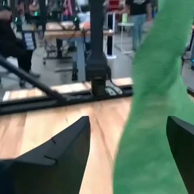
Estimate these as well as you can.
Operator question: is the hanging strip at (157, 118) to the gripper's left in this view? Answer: no
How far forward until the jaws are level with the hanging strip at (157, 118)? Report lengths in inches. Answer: 0.9
